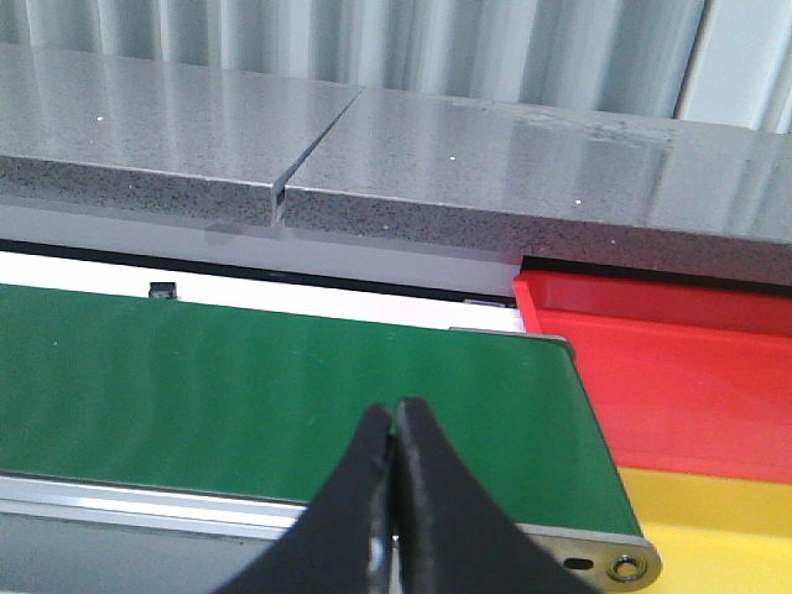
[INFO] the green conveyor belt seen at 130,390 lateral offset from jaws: Left by 5.2 in
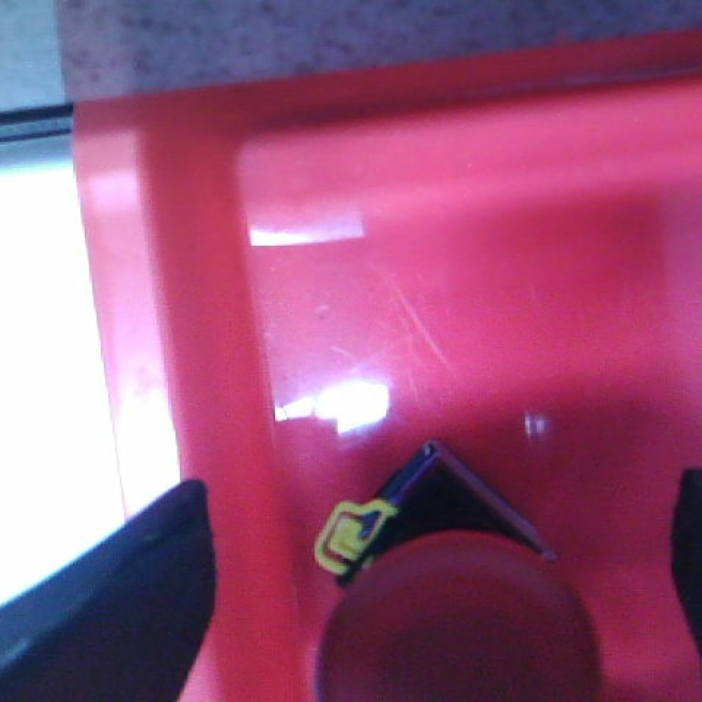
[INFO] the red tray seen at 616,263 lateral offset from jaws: Right by 1.5 in
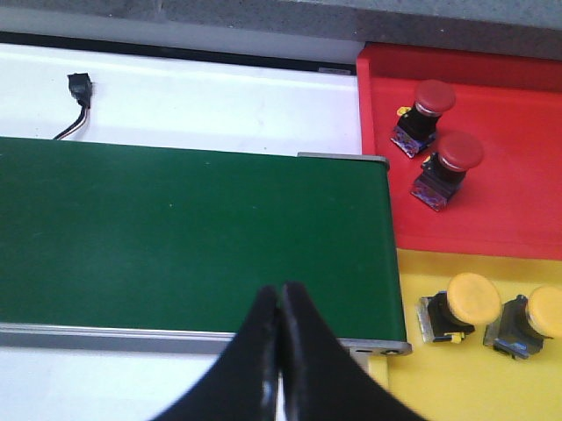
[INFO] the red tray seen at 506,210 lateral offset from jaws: Right by 8.5 in
